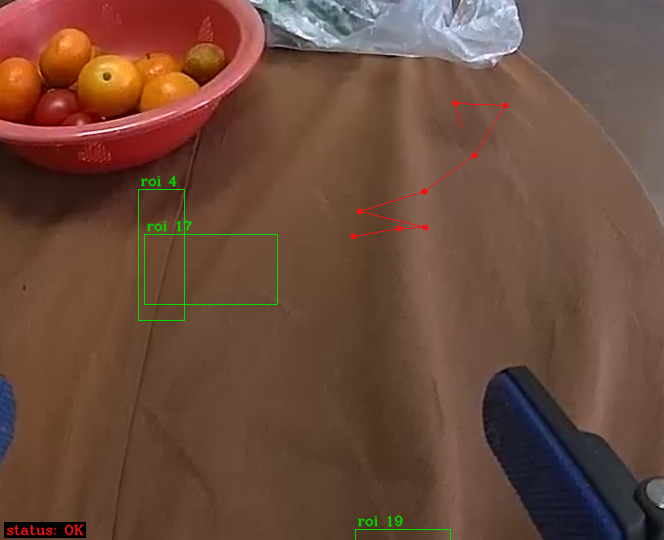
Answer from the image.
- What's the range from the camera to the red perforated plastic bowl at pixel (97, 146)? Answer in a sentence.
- It's about 259 millimetres away.
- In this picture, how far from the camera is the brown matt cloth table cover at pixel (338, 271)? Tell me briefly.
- Somewhere near 274 millimetres.
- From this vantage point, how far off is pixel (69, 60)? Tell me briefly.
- 301 millimetres, roughly.
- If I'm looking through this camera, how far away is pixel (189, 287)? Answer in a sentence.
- I'd say 259 millimetres.
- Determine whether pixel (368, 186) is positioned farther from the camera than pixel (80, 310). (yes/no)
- Yes.
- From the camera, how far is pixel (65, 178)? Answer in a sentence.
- Its depth is about 294 millimetres.
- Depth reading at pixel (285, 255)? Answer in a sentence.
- That's 278 millimetres.
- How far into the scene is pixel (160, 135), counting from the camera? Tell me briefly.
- 277 millimetres or so.
